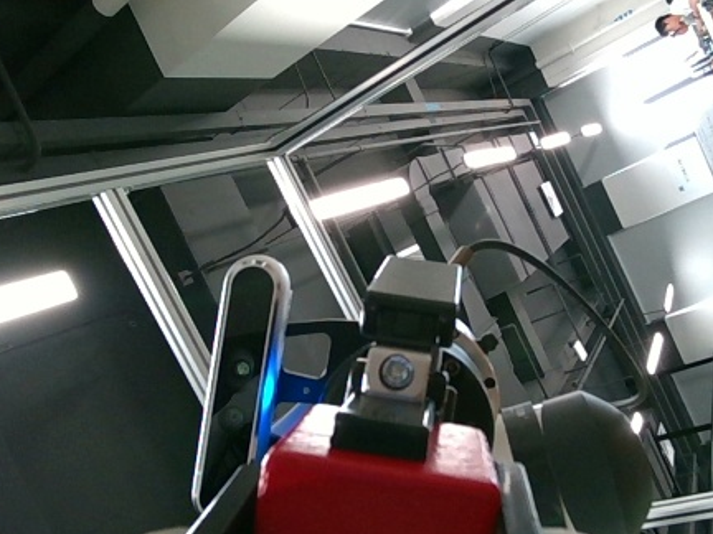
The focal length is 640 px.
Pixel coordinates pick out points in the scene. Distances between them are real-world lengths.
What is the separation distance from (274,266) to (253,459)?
0.214ft

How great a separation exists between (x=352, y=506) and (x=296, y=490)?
0.01m

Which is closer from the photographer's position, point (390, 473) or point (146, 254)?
point (390, 473)

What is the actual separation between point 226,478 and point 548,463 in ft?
0.44

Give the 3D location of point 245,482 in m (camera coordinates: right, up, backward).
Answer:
(-0.025, -0.049, -0.148)

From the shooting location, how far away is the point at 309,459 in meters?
0.14

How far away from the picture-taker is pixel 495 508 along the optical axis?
13.3 cm

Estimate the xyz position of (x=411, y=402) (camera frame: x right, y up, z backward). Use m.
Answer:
(0.013, -0.032, -0.149)

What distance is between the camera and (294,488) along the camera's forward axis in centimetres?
14.0

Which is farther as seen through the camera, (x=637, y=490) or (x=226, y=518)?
(x=637, y=490)

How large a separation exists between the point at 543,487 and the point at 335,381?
111 millimetres

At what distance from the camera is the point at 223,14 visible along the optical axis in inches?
130.29

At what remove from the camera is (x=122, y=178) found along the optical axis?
127.2 centimetres

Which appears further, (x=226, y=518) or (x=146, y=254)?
(x=146, y=254)

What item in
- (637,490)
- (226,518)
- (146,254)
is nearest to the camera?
(226,518)

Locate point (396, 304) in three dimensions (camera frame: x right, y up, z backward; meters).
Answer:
(0.010, -0.009, -0.156)

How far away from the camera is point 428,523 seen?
135 millimetres

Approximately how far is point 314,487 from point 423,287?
5.4 centimetres

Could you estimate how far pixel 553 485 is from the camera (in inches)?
10.37

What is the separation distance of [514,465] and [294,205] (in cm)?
161.1

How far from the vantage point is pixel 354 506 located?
138mm

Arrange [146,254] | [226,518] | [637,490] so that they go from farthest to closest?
[146,254], [637,490], [226,518]

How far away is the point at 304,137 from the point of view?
5.378 ft
